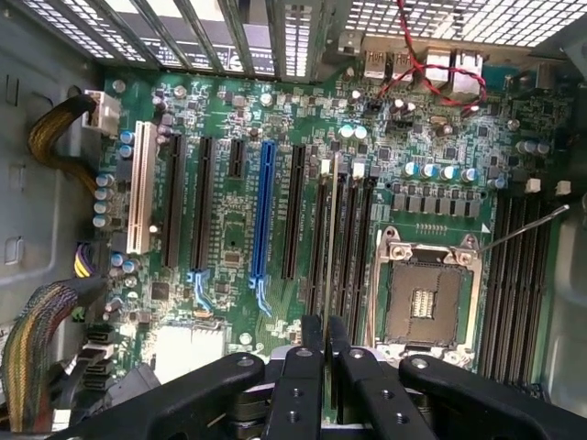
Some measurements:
Input: Which of the spot at (177, 193) and the spot at (271, 14) is the camera farther from?
Output: spot at (177, 193)
Input: Give me the range from the camera to the square metal CPU socket @ (426, 293). Use millimetres. A rough figure will do. Number only.
Output: 249
Input: how far between the square metal CPU socket @ (426, 293) and the spot at (177, 193)
Use millimetres. A rough figure will do. Number only.
Output: 182
Input: Is the spot at (234, 80) further back in the scene than the spot at (189, 50)?
Output: yes
